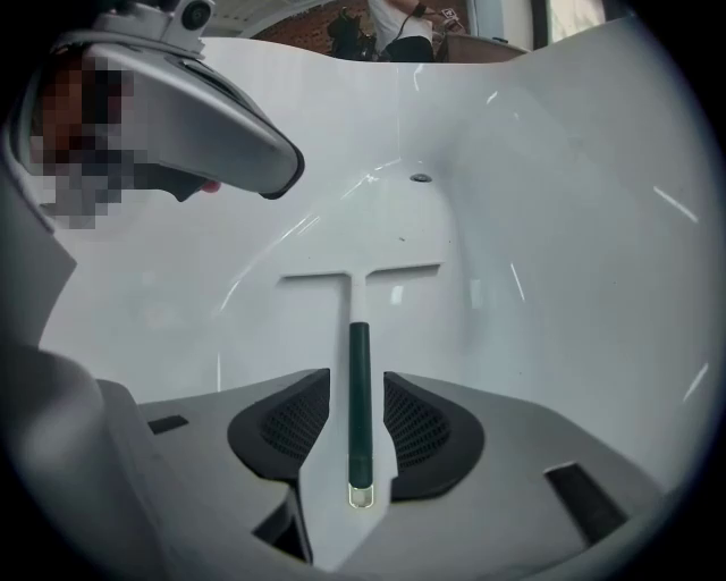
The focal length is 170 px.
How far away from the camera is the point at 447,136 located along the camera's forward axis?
38.1 cm

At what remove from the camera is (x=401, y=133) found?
432 mm

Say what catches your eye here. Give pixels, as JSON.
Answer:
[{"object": "drain", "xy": [422, 177]}]

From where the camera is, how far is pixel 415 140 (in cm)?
43.1
